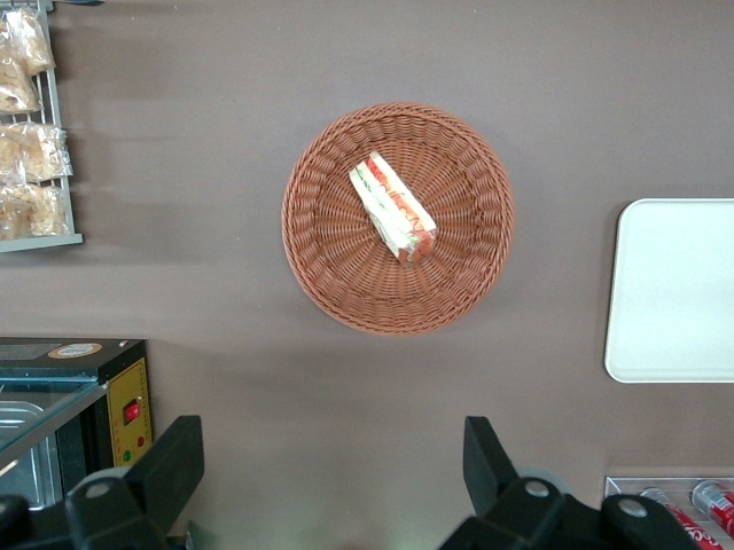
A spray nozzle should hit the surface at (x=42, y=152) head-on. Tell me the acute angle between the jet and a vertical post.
10°
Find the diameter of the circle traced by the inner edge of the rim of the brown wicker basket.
274 mm
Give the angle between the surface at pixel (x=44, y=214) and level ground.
10°
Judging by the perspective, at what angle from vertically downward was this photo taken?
9°
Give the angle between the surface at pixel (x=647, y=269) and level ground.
0°
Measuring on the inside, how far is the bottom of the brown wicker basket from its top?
46 mm
